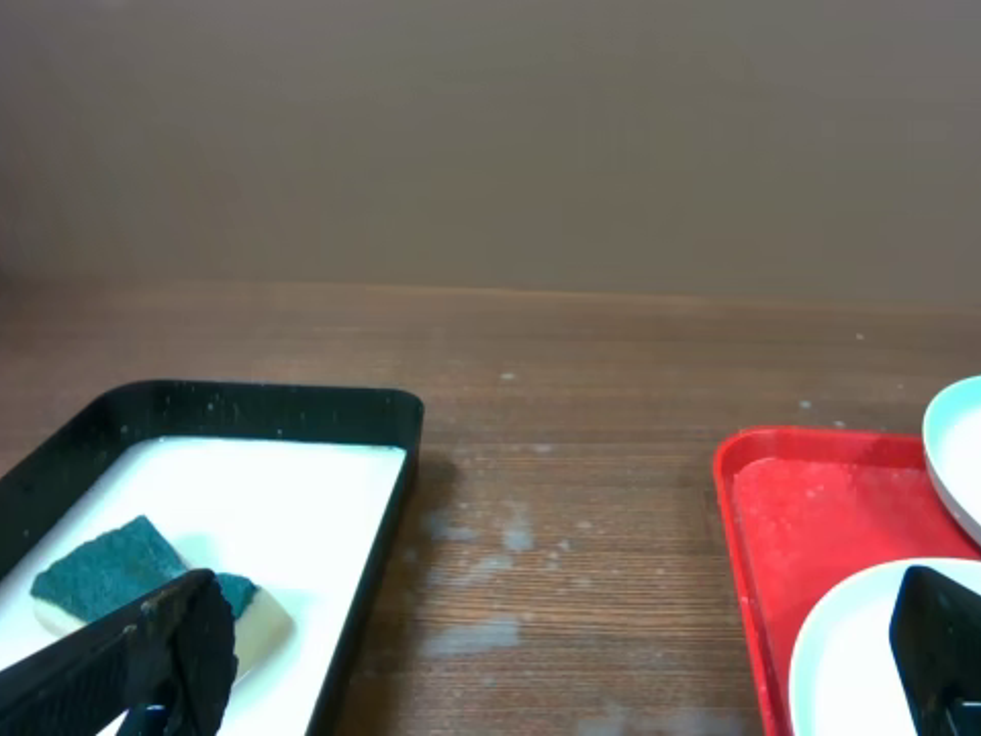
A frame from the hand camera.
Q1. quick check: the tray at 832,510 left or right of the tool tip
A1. In the photo, the tray at 832,510 is found to the right of the gripper.

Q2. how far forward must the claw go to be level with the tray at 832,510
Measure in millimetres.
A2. To be level with the tray at 832,510, the gripper must still advance 224 millimetres.

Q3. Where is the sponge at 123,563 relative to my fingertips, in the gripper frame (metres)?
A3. Using the gripper's own axes, the move from the fingertips to the sponge at 123,563 is 0.19 metres left, 0.12 metres down and 0.14 metres forward.

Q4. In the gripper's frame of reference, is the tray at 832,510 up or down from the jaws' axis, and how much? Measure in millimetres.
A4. In the end effector's frame, the vertical correction needed to align with the tray at 832,510 is 158 millimetres down.

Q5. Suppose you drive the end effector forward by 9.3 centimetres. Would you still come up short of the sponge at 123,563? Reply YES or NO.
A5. YES

